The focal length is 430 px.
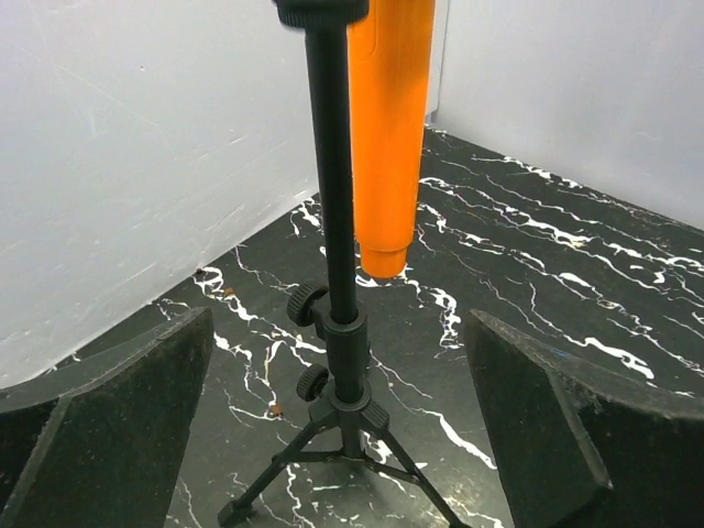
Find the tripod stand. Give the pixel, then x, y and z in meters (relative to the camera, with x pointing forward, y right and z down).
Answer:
(336, 297), at (0.165, -0.003, 0.011)

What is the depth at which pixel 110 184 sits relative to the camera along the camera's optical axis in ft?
1.10

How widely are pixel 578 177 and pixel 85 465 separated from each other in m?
0.57

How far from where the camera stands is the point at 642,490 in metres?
0.06

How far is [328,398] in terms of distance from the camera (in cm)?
22.4

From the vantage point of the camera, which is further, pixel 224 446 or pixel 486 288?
pixel 486 288

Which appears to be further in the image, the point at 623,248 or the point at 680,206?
the point at 680,206

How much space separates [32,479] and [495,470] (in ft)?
0.94

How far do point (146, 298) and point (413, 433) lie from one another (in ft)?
0.88

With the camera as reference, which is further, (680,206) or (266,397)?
(680,206)

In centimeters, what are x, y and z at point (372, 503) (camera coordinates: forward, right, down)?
(27.7, 1.8, 15.3)

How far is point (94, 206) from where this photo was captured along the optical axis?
333 millimetres

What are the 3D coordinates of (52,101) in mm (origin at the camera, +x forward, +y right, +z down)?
(281, -193, -110)

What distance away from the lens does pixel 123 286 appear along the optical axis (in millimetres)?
382

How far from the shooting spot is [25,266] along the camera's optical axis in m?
0.32

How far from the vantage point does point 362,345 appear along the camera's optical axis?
186 mm

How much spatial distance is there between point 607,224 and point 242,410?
40.6cm

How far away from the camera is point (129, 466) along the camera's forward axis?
93 millimetres
